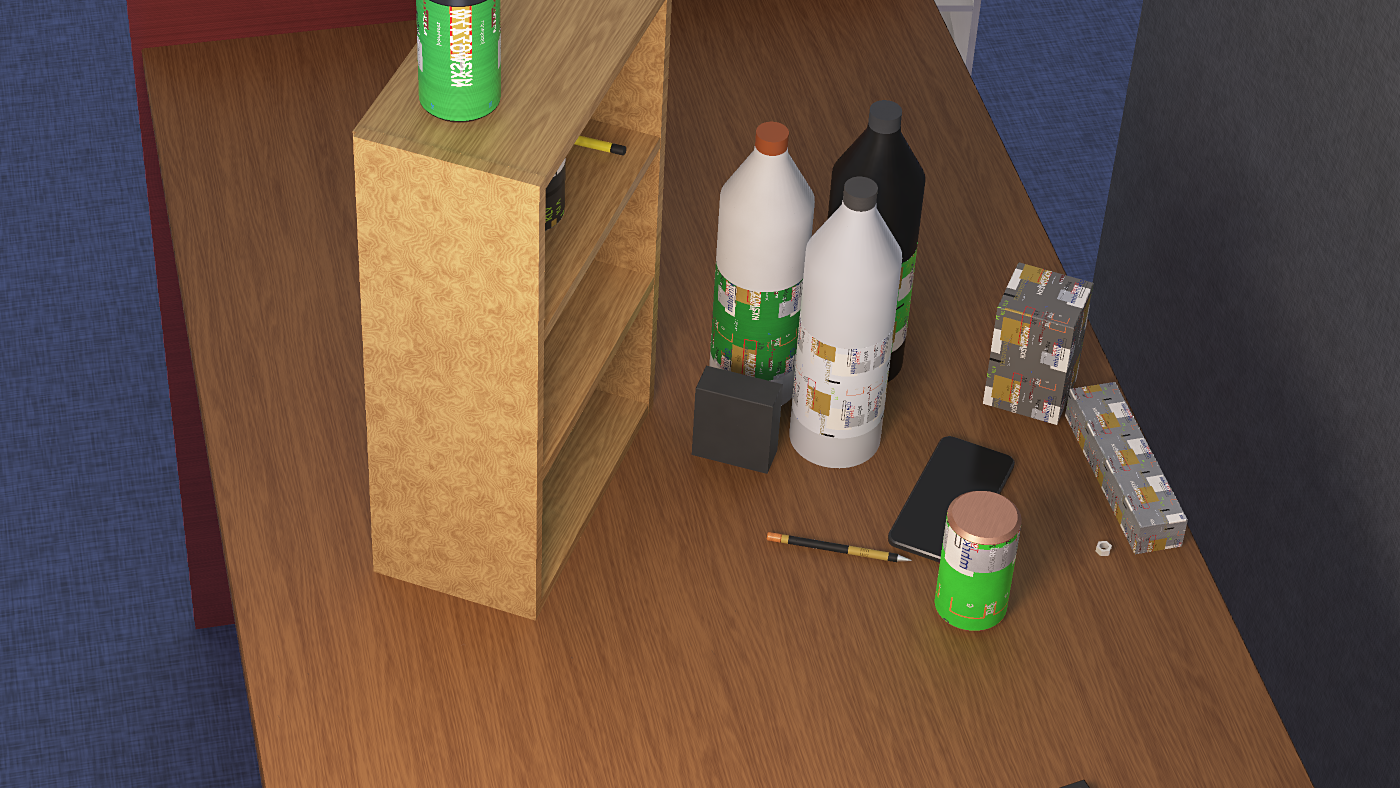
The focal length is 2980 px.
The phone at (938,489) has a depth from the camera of 2.82 m.
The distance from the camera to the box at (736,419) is 2.80 m.
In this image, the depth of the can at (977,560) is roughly 2.63 m.
